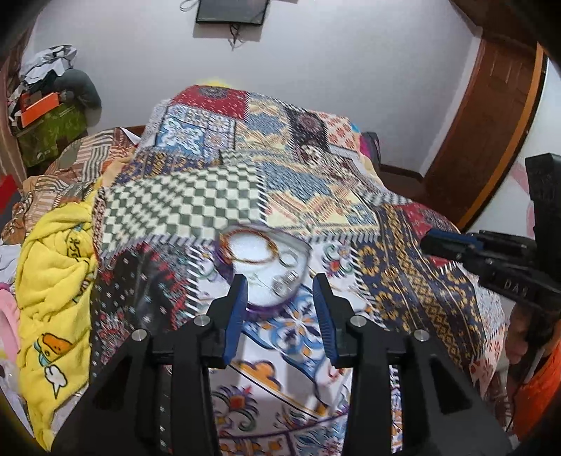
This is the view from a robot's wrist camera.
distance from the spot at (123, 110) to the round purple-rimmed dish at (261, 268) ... 161.4 cm
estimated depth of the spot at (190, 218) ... 24.5 cm
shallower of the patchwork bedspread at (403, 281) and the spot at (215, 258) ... The spot at (215, 258)
